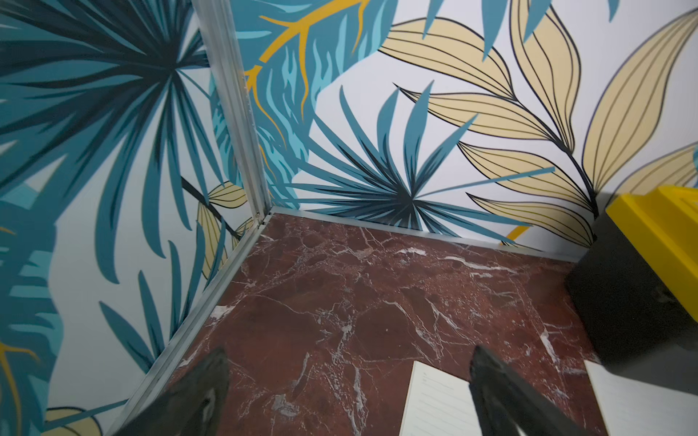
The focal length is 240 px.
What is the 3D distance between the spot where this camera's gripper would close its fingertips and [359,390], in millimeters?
237

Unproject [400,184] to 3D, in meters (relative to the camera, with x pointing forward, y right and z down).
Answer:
(0.457, 0.099, -0.057)

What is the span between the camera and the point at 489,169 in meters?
0.408

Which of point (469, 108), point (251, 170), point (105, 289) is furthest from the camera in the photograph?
point (251, 170)

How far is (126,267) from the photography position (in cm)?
28.7

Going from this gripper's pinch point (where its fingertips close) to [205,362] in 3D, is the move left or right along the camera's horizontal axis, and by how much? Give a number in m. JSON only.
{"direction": "left", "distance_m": 0.048}

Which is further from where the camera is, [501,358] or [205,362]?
[501,358]

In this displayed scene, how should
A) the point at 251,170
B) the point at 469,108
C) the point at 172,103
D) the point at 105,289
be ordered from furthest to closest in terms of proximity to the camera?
the point at 251,170 > the point at 469,108 > the point at 172,103 > the point at 105,289

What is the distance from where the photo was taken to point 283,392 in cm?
28.2

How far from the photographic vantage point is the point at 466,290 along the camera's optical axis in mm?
388

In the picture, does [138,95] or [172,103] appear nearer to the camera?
[138,95]

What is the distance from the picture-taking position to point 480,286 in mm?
394

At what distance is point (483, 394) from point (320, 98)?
402 mm

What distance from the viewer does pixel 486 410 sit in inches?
3.31

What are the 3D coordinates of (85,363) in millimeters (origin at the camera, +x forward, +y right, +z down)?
(257, -277, 145)

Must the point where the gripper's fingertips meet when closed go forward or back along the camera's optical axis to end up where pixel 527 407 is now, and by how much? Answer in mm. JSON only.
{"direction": "back", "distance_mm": 30}

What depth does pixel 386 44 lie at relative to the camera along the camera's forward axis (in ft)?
1.106

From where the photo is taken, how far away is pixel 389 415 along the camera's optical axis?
0.887ft

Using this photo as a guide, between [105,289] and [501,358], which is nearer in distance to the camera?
[105,289]

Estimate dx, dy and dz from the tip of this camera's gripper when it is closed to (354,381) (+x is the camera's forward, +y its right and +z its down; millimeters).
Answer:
(197, 7, 135)

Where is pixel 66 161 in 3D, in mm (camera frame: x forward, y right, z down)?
(218, -253, -47)

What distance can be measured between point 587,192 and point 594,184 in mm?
15

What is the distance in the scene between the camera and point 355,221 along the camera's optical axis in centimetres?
50.8

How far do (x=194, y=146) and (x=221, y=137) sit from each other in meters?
0.063

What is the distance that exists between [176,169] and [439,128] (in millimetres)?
390

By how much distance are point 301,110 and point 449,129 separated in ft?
0.800

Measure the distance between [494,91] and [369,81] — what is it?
177 mm
